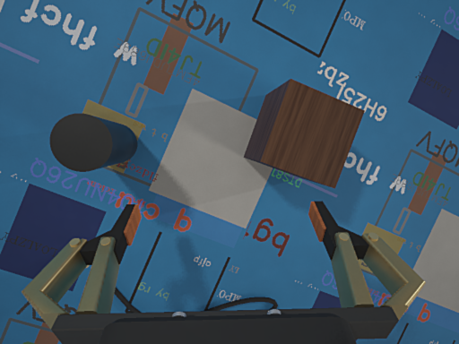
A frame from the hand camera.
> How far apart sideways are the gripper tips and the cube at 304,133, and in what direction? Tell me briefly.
Looks like 4.9 centimeters to the right.
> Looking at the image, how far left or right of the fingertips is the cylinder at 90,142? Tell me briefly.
6.8 centimeters to the left to line up with the cylinder at 90,142.
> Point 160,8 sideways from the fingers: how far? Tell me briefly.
For point 160,8: 4.5 centimeters to the left.
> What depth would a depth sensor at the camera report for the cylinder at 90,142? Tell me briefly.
Maybe 13.1 centimeters.
